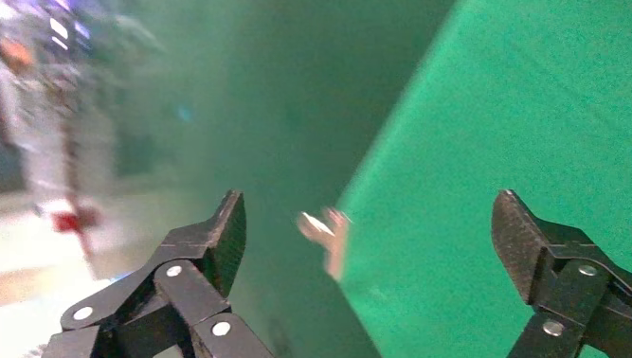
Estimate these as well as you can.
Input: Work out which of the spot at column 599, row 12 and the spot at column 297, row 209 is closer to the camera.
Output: the spot at column 599, row 12
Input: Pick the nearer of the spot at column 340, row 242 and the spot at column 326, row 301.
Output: the spot at column 340, row 242
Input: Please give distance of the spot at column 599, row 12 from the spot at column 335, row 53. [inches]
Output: 9.7 inches
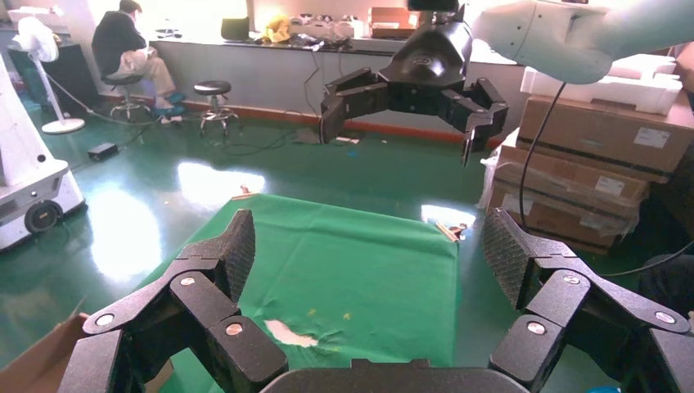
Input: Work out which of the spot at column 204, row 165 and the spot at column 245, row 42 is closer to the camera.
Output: the spot at column 204, row 165
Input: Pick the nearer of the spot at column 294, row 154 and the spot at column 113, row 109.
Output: the spot at column 294, row 154
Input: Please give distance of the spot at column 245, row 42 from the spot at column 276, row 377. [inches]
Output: 128.8 inches
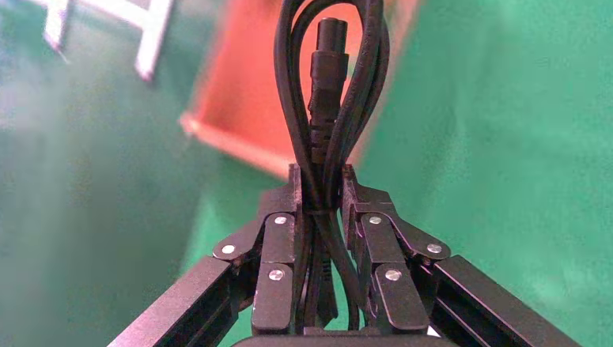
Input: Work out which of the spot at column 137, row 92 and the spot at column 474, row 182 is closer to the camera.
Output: the spot at column 474, row 182
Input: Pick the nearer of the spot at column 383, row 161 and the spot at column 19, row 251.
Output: the spot at column 383, row 161
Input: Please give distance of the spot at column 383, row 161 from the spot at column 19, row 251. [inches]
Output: 67.8 inches
